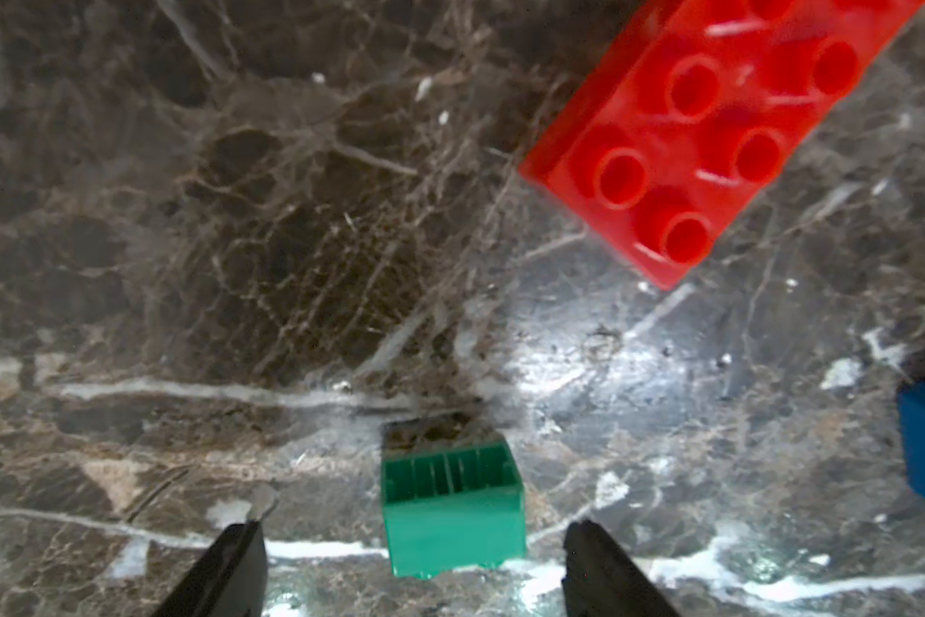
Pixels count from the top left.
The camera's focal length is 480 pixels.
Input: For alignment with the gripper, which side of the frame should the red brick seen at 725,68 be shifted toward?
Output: left
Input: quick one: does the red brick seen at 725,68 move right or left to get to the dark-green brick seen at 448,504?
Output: left
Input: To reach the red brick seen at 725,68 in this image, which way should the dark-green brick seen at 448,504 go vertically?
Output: up
